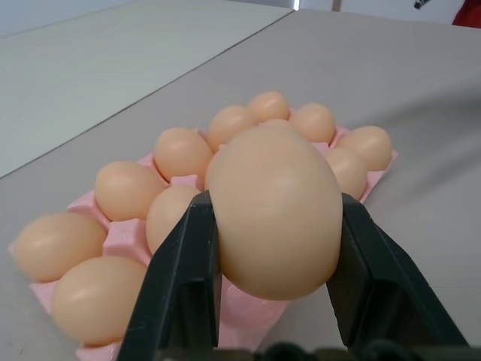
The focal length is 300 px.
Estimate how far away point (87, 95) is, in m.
0.342
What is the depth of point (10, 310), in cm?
15.9
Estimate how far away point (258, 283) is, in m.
0.073
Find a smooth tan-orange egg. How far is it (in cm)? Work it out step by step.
Location: (183, 153)
Edges: (154, 156), (211, 150)
Apparent span = sqrt((211 - 154)^2 + (156 - 150)^2) = 57 px
True span ≈ 3.9 cm
Depth = focal length * true span / apparent span = 300 * 3.9 / 57 = 20.5 cm
